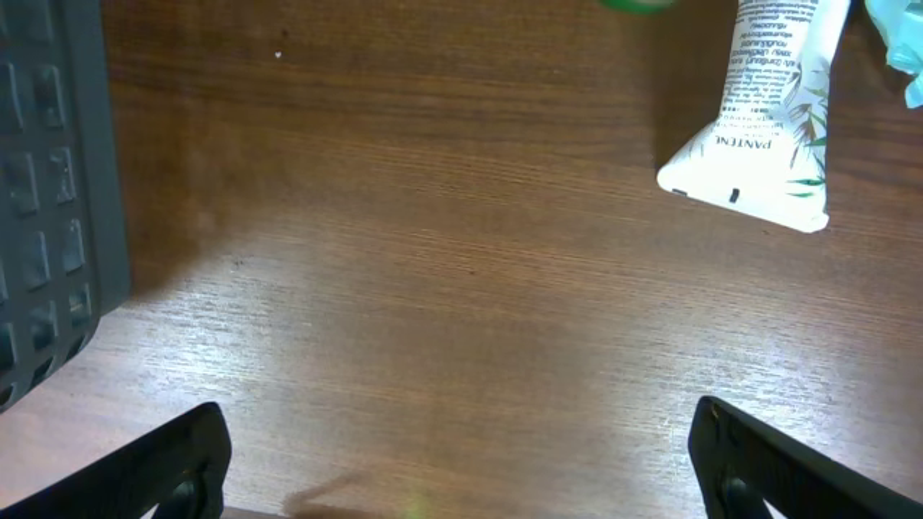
To line the gripper up with the white tube, it needs to move thirteen centimetres right.
Counting only the direction the gripper points, the white tube is ahead of the jaw tips by thirteen centimetres.
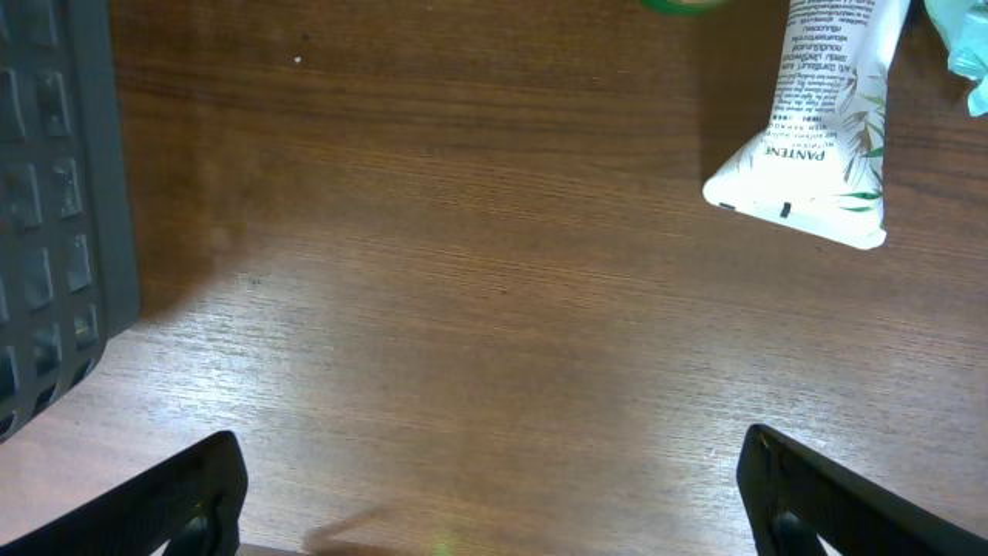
To line the gripper up with the white tube, it needs to move thirteen centimetres right.
Counting only the direction the gripper points, the white tube is ahead of the jaw tips by thirteen centimetres.
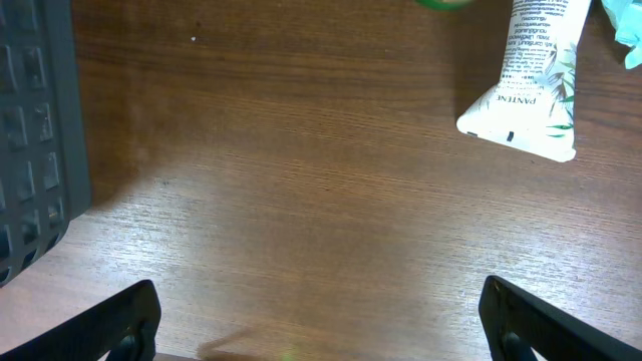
To line the gripper up with the white tube, it needs to move thirteen centimetres right.
Counting only the direction the gripper points, the white tube is ahead of the jaw tips by thirteen centimetres.
